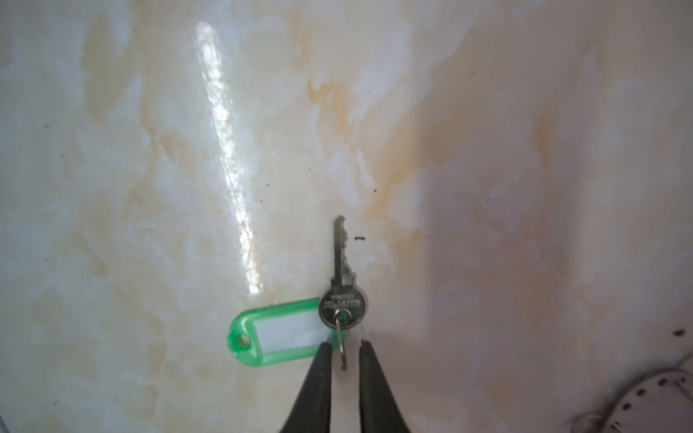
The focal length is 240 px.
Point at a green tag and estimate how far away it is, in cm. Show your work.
Position in the image: (275, 334)
Edge pixels: (228, 343), (324, 324)
Size in pixels = sqrt((324 - 228)^2 + (343 - 324)^2) = 98 px
Physical size: about 4.0 cm
Distance from the camera = focal length * physical size / size in pixels = 240 * 4.0 / 98 = 9.8 cm
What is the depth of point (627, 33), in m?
0.08
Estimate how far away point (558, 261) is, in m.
0.09
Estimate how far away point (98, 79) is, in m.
0.08
